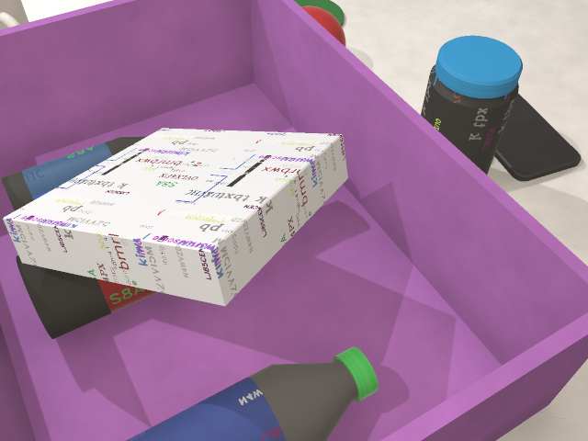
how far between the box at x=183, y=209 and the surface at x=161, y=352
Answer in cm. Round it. 13cm.
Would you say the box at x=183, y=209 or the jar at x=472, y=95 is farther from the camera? The jar.
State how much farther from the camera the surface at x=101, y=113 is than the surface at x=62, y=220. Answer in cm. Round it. 20cm.
